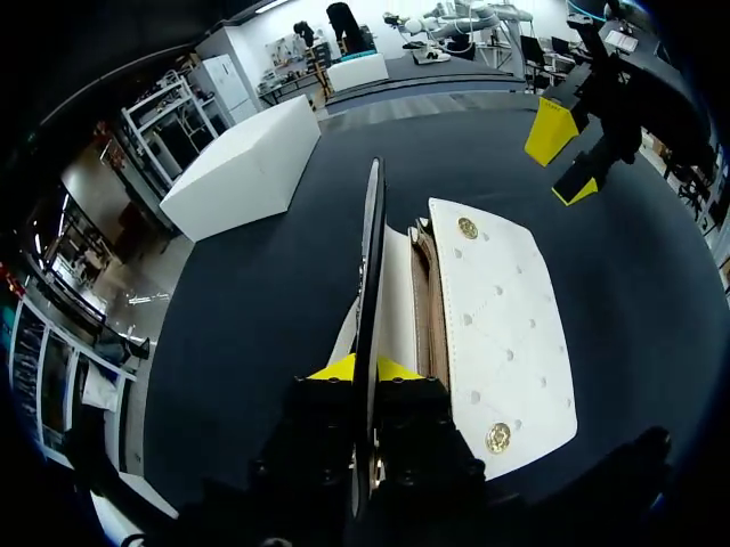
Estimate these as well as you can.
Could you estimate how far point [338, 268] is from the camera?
0.323 meters
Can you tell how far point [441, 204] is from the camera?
0.185 meters
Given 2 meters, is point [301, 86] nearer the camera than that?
no
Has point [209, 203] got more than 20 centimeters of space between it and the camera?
yes
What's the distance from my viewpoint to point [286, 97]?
4.196 meters
